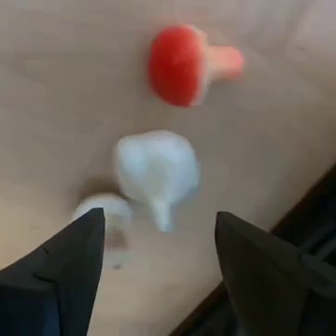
the red mushroom at (185, 63) sideways correction (mm; count left as positive) ... -5
Aim at the white garlic at (156, 172) image vertical direction ... up
vertical aim offset for the red mushroom at (185, 63), gripper frame (mm; positive means up) ... 53
sideways alignment to the white garlic at (156, 172) (mm; positive means left) ... 3
end effector advance needed to reach the white garlic at (156, 172) (mm) ... 14
